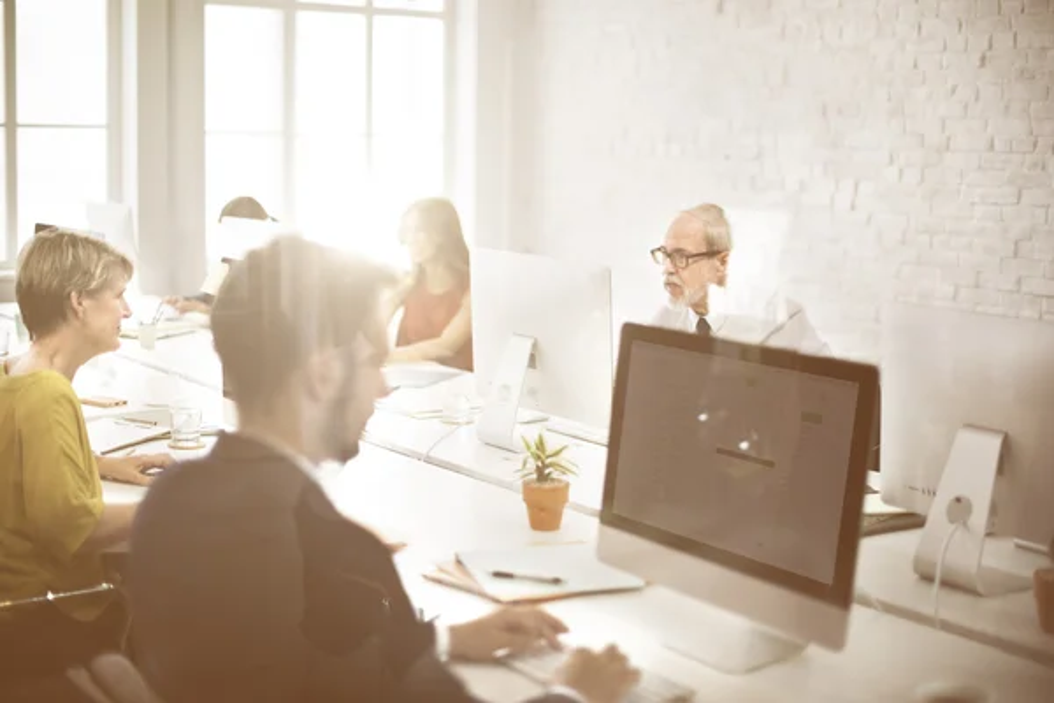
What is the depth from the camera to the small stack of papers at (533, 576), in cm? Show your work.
Edge pixels: (424, 572), (644, 585)
Physical size across the line of sight ≈ 34.3 cm
Size in pixels = √((644 − 424)² + (585 − 572)²) = 220 px
Focal length ≈ 1360 px
Distance from the camera = focal length × physical size ÷ size in pixels = 1360 × 34.3 ÷ 220 = 212.0 cm
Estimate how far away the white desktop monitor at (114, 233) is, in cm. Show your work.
Edge pixels: (87, 201), (134, 261)
Physical size across the line of sight ≈ 26.0 cm
Size in pixels = √((134 − 87)² + (261 − 201)²) = 76 px
Distance from the camera = focal length × physical size ÷ size in pixels = 1360 × 26.0 ÷ 76 = 465.3 cm
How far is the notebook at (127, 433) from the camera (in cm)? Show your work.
Edge pixels: (90, 444), (167, 427)
Physical size across the line of sight ≈ 18.0 cm
Size in pixels = √((167 − 90)² + (444 − 427)²) = 79 px
Distance from the camera = focal length × physical size ÷ size in pixels = 1360 × 18.0 ÷ 79 = 309.9 cm
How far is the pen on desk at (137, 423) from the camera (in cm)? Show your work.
Edge pixels: (117, 420), (159, 425)
Physical size across the line of sight ≈ 9.9 cm
Size in pixels = √((159 − 117)² + (425 − 420)²) = 42 px
Distance from the camera = focal length × physical size ÷ size in pixels = 1360 × 9.9 ÷ 42 = 320.6 cm
